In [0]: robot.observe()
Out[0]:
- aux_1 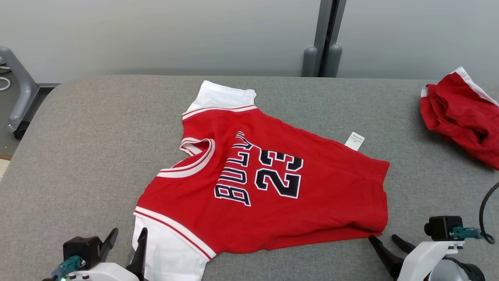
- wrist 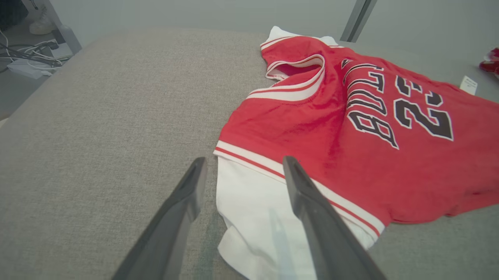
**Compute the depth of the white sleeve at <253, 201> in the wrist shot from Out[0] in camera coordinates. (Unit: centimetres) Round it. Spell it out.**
Sixteen centimetres

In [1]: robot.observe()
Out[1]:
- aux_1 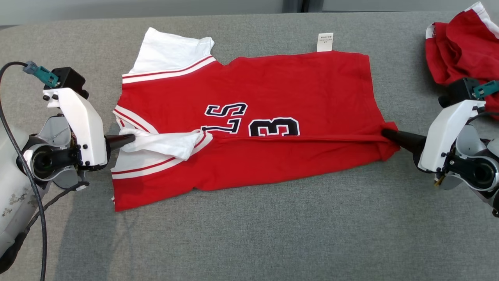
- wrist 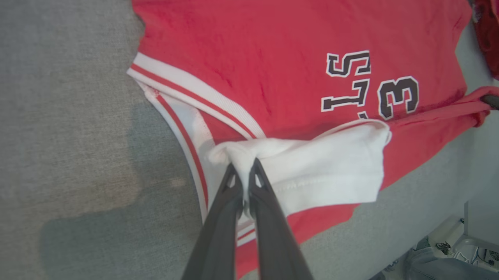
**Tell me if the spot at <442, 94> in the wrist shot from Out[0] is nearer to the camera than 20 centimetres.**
Nope

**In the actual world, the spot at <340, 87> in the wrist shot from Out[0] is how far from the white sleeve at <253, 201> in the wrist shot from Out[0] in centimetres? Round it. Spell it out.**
Nineteen centimetres

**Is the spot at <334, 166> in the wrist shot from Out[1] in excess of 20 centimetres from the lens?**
Nope

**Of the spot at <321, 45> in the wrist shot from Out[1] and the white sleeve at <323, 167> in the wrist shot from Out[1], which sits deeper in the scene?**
The spot at <321, 45> in the wrist shot from Out[1]

